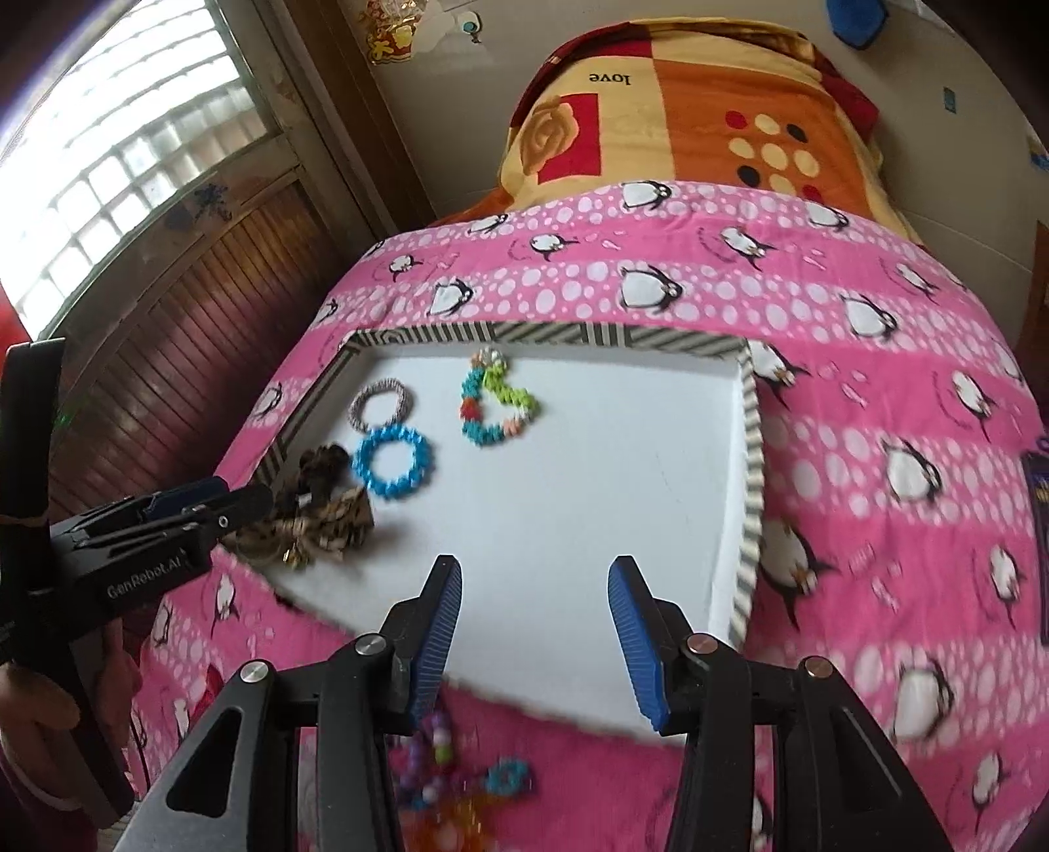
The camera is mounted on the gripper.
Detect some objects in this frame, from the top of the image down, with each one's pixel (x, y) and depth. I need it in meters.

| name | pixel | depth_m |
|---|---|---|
| multicolored beaded bracelet | [489, 367] | 0.302 |
| grey beaded bracelet | [355, 409] | 0.315 |
| white tray | [644, 444] | 0.236 |
| blue beaded bracelet | [409, 482] | 0.257 |
| leopard print bow | [343, 524] | 0.235 |
| multicolored beaded bracelet | [429, 773] | 0.157 |

